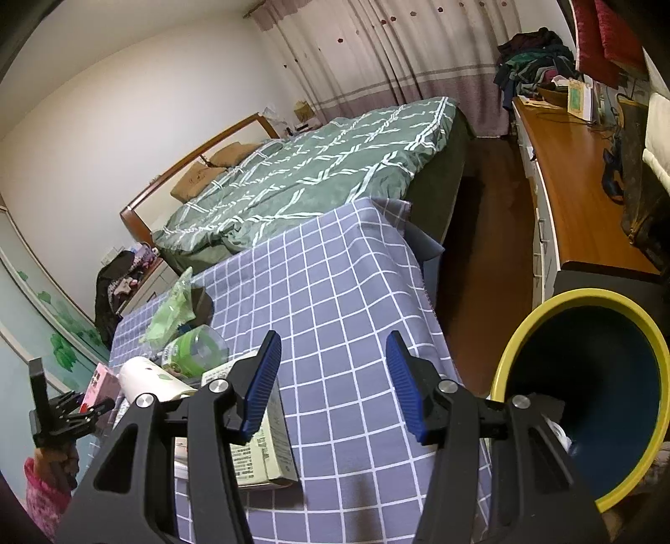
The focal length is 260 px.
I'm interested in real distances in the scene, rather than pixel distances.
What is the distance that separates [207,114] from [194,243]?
5.975ft

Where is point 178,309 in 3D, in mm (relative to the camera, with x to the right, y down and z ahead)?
(-207, 47, 300)

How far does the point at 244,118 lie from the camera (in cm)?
244.0

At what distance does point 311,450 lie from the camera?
0.521 ft

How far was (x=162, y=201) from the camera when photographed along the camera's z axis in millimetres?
1898

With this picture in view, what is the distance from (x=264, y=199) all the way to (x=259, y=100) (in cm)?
228.9

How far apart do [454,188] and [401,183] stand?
0.60m

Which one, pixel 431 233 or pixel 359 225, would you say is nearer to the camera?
pixel 359 225

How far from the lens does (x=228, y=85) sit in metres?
2.17

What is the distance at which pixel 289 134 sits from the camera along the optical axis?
2920mm

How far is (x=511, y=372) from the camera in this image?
0.18 meters

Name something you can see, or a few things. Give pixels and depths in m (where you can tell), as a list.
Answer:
- wooden desk (577, 188)
- green bed (314, 175): 1.112 m
- yellow-rimmed bin (586, 385)
- flat paper box (259, 439): 0.147 m

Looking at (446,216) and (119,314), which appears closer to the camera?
(446,216)

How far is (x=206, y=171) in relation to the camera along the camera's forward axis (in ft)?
6.74

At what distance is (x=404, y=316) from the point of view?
8.10 inches

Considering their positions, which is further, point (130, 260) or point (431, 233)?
point (130, 260)

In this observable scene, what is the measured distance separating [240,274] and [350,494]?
30.9cm

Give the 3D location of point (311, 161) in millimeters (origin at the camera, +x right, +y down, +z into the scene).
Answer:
(-115, -616, 1318)
